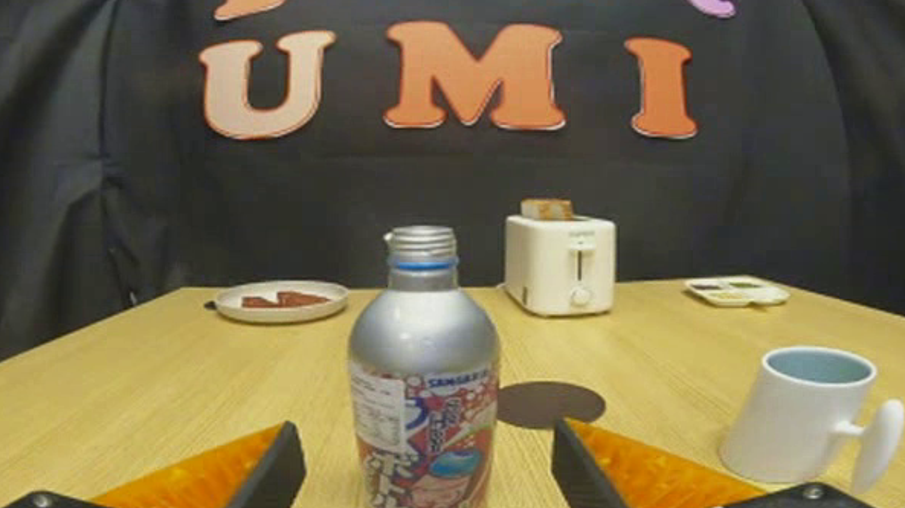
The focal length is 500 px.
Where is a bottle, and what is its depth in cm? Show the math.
Position in the image: (423, 350)
Opposite edges: (350, 379), (498, 379)
Size in pixels = 498 − 350 = 148 px
Actual size ≈ 6.1 cm
Distance from the camera = focal length × actual size / size in pixels = 500 × 6.1 / 148 = 20.6 cm
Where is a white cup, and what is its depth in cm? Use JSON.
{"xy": [789, 430], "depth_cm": 19.5}
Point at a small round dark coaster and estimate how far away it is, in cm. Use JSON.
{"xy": [531, 403], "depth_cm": 36.1}
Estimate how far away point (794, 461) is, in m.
0.19
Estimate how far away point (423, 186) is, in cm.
90.4
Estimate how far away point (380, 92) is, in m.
0.89
